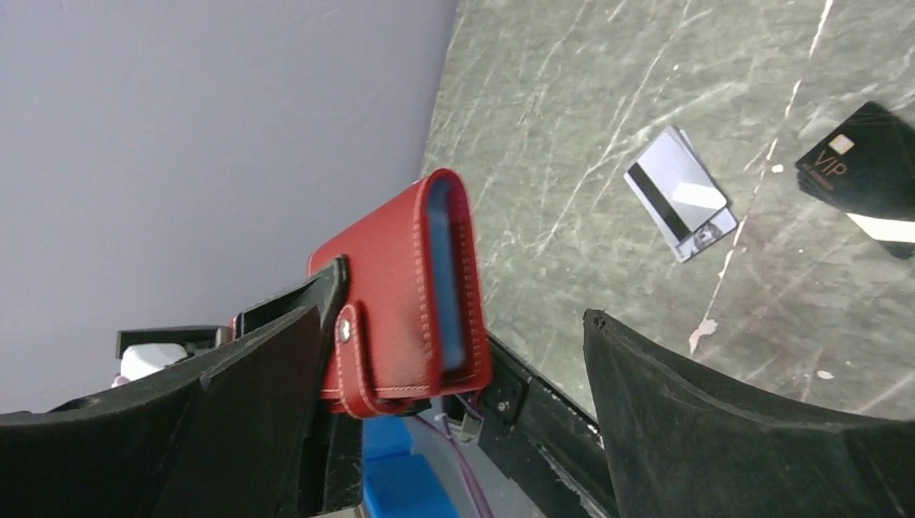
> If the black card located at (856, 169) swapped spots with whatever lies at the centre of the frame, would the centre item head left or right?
right
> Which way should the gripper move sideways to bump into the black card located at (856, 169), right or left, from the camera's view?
right
